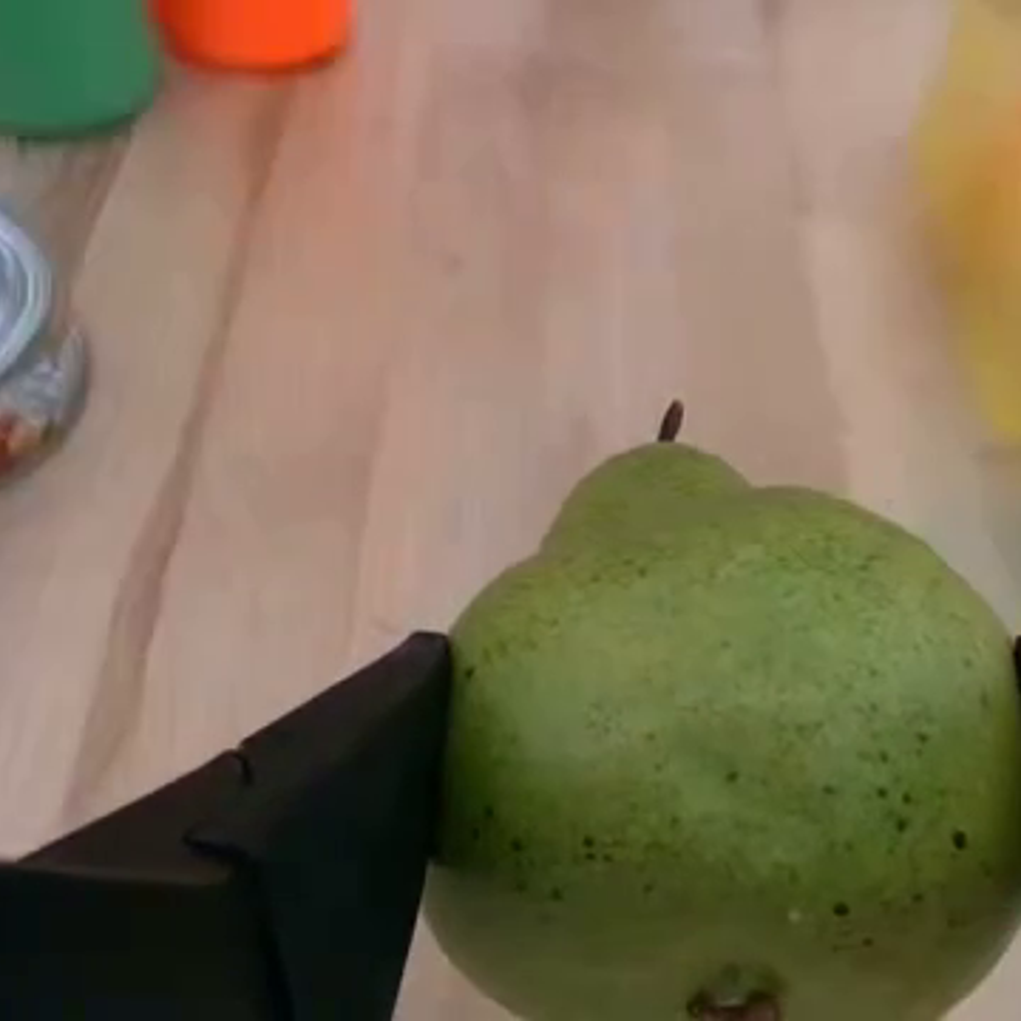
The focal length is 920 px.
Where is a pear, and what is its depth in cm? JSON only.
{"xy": [730, 741], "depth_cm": 8.4}
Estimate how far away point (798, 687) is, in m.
0.086
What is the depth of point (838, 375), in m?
0.289
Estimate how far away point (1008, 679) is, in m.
0.095
